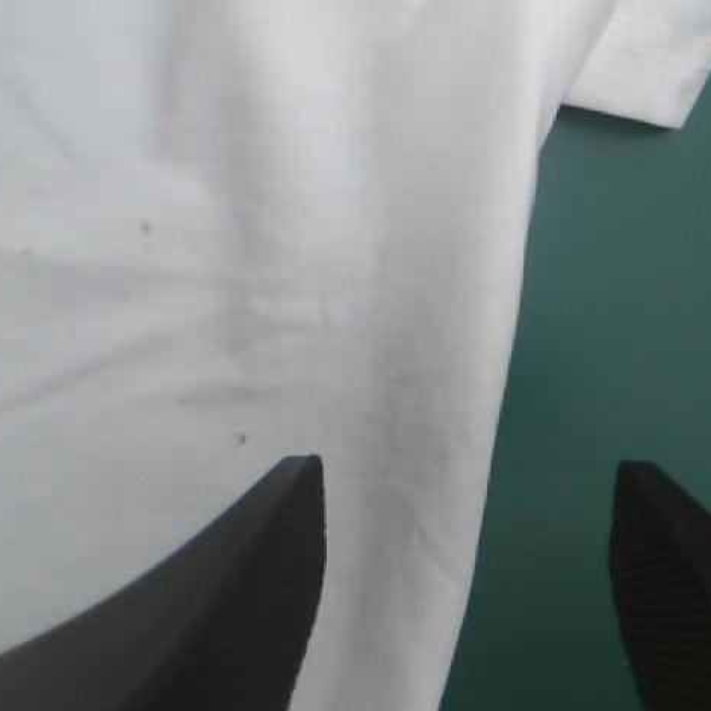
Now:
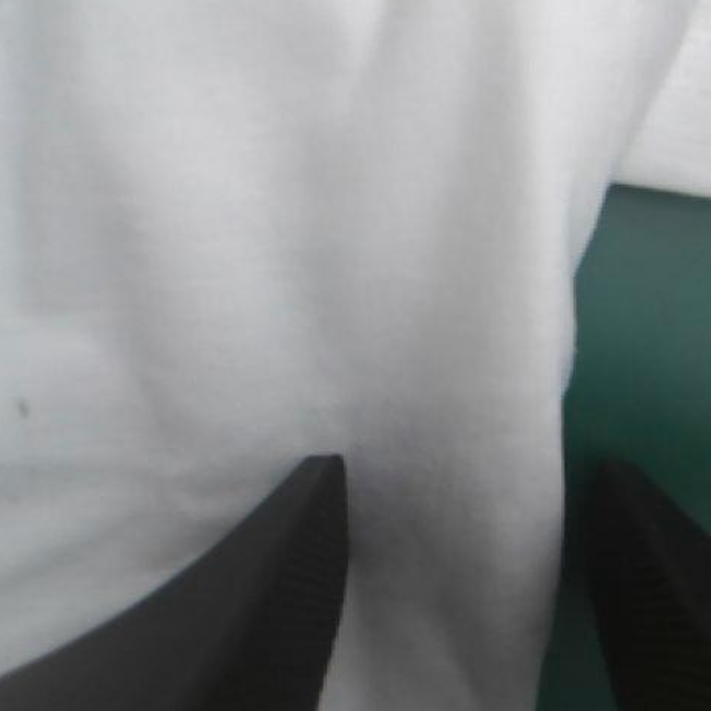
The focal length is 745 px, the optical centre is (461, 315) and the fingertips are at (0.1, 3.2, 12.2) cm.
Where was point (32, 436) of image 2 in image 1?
[149, 249]
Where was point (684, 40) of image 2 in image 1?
[611, 18]
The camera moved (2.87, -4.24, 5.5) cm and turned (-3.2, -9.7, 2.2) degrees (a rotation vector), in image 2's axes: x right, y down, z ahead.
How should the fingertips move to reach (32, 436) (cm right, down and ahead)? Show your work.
Same point in image 1: (149, 249)
Lens distortion: small
With the camera's turn undone = (149, 249) rotated by (3.2, 9.7, -2.2) degrees = (284, 221)
Parallax in x = 284 − 32 = 252 px
Pixels from centre = 284 − 461 = -177 px
Depth = (focal length × move right − pixels from centre × move ahead) / parallax = (745 × 2.87 − (-177) × 5.5) / 252 = (2138.15 − (-973.5)) / 252 = 3111.65 / 252 = 12.3 cm
Right of the camera = (x − centre x) × depth / focal length = (32 − 461) × 12.3 / 745 = -7.1 cm
Down from the camera = (y − centre y) × depth / focal length = (436 − 315) × 12.3 / 745 = 2.0 cm
From the fingertips = (right, down, depth) − fingertips = (-7.1, 2.0, 12.3) − (0.1, 3.2, 12.2) = (-7.2, -1.2, 0.1) cm
If I closed now, would that point be between the fingertips? no
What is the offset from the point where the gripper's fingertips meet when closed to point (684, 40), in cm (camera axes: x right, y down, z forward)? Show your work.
Same point in image 1: (611, 18)
Lens distortion: small
With the camera's turn undone = (611, 18) rotated by (3.2, 9.7, -2.2) degrees = (740, -56)
Parallax in y = -56 − 40 = -96 px
Pixels from centre = -56 − 315 = -371 px
Depth = (focal length × move down − pixels from centre × move ahead) / parallax = (745 × (-4.24) − (-371) × 5.5) / (-96) = (-3158.8 − (-2040.5)) / (-96) = -1118.3 / (-96) = 11.6 cm
Right of the camera = (x − centre x) × depth / focal length = (684 − 461) × 11.6 / 745 = 3.5 cm
Down from the camera = (y − centre y) × depth / focal length = (40 − 315) × 11.6 / 745 = -4.3 cm
From the fingertips = (right, down, depth) − fingertips = (3.5, -4.3, 11.6) − (0.1, 3.2, 12.2) = (3.4, -7.5, -0.6) cm
If I closed now, would that point be between the fingertips? no
